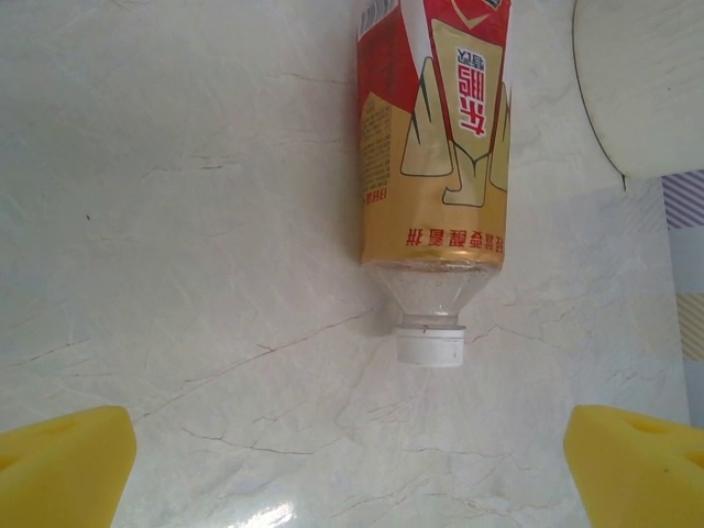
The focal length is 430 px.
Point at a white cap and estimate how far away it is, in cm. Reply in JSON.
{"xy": [424, 347], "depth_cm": 18.3}
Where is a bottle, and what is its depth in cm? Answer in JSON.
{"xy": [433, 90], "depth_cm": 17.8}
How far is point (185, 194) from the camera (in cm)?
16.8
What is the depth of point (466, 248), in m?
0.17
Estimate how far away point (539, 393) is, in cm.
31.5
